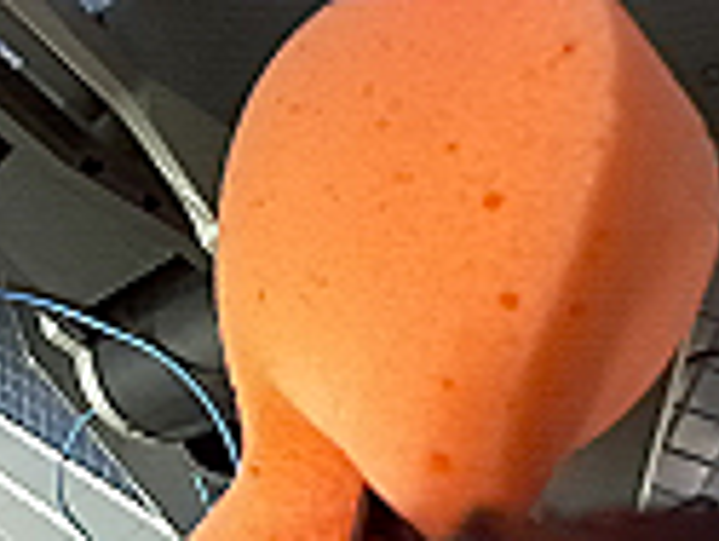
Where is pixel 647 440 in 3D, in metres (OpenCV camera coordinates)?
(0.142, 0.084, 0.257)

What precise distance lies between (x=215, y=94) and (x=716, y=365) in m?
0.559

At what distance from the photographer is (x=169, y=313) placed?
274 mm

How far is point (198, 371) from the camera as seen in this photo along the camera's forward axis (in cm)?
27.6

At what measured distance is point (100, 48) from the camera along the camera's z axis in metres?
0.224

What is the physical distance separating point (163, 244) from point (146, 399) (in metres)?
0.116

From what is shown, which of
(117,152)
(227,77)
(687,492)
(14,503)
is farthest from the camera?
(14,503)

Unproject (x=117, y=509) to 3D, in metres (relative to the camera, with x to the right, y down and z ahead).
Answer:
(-0.506, 0.501, 1.012)

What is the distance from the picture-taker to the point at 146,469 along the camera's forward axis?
439mm

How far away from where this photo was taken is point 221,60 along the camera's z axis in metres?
0.379

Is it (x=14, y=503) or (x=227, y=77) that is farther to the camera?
(x=14, y=503)

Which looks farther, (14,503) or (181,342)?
(14,503)

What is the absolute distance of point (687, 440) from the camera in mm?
572

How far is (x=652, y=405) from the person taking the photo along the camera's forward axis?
253mm

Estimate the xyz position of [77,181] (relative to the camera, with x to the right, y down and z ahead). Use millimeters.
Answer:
(-127, -40, 217)

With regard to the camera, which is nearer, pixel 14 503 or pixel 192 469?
pixel 192 469

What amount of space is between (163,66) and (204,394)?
0.929ft

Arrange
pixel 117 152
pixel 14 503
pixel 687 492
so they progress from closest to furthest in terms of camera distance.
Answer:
pixel 117 152 < pixel 687 492 < pixel 14 503

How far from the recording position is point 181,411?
0.303 meters

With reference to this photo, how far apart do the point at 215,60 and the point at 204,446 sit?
29.7cm

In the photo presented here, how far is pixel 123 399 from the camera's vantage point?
305 mm

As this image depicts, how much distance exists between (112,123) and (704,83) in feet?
0.915

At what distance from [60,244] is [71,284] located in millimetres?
29
